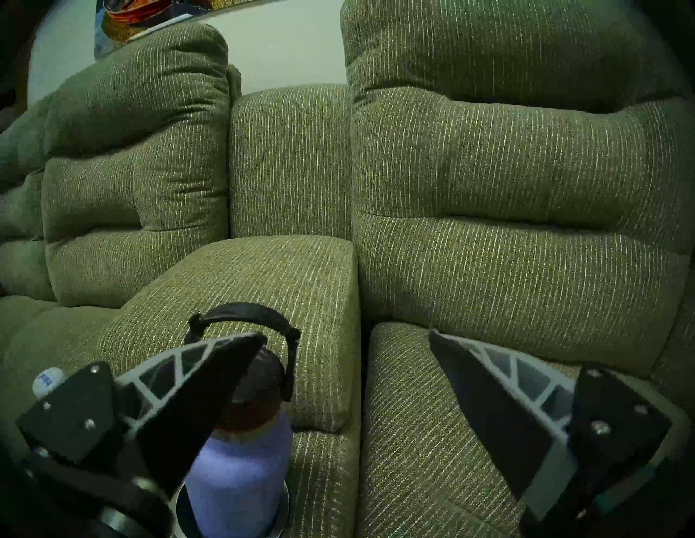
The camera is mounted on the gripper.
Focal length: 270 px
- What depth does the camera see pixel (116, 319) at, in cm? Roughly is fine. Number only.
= 29
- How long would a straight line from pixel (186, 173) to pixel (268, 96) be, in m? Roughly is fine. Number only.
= 0.26
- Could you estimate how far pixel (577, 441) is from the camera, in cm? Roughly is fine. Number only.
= 4
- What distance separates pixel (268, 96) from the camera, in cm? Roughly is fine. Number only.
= 59
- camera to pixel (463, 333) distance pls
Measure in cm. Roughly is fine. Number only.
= 44
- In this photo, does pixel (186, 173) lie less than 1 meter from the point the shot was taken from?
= Yes
